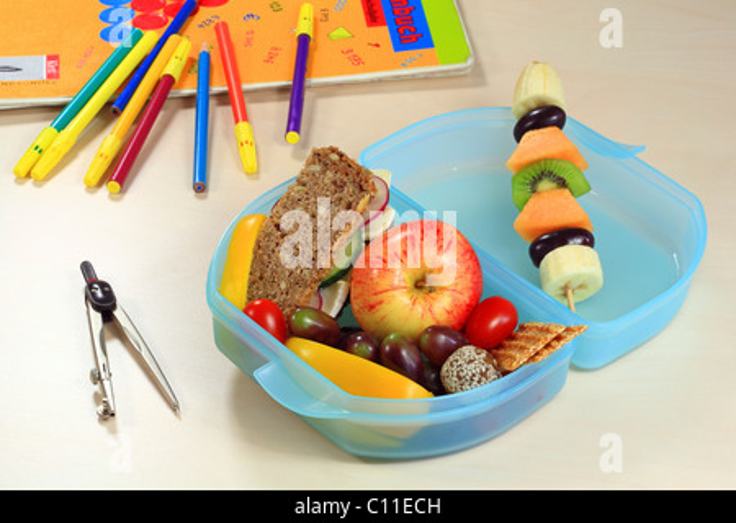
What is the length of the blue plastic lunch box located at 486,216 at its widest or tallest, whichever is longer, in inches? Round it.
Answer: I'd guess 11 inches.
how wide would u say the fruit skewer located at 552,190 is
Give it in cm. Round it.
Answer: 5 centimetres, roughly.
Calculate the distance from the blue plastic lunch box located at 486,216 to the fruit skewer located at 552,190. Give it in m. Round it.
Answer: About 0.05 metres apart.
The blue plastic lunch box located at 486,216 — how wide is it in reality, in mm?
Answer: Looks like 180 millimetres.
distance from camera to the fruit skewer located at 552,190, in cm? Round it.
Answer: It's about 87 centimetres away.
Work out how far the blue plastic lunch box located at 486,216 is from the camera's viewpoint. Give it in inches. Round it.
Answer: 35 inches, roughly.
